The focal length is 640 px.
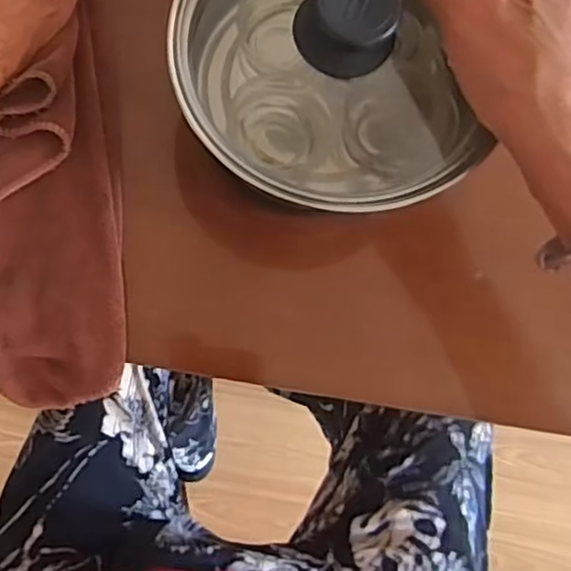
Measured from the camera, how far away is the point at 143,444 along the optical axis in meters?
0.559

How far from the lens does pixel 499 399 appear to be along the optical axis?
1.476 ft

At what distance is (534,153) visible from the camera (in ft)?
0.907

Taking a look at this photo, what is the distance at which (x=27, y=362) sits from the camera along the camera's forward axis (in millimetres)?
347

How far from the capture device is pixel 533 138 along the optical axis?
0.275m

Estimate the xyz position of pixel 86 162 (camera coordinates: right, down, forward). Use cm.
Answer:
(-11.4, -7.0, 34.1)

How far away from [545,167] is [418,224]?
19.2 cm

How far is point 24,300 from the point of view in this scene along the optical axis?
0.331 metres

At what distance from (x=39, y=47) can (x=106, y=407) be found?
0.330 meters

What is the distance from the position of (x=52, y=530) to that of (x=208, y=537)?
123 mm

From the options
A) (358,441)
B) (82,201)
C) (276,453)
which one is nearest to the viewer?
(82,201)

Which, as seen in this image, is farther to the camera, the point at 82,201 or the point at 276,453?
the point at 276,453

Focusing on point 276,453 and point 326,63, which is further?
point 276,453

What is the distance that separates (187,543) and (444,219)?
30.7cm

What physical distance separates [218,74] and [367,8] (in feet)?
0.339

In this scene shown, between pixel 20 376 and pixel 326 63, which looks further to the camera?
pixel 20 376

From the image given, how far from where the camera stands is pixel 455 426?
0.590 meters

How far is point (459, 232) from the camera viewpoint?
0.449 m

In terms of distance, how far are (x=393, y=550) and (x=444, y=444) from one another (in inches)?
3.70

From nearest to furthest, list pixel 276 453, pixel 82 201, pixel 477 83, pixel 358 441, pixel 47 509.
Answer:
pixel 477 83
pixel 82 201
pixel 47 509
pixel 358 441
pixel 276 453

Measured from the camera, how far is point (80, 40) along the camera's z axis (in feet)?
1.136

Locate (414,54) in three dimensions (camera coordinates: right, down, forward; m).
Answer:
(0.067, -0.126, 0.349)

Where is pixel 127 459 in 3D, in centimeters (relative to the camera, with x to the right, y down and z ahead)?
(-13.8, 14.5, 54.8)
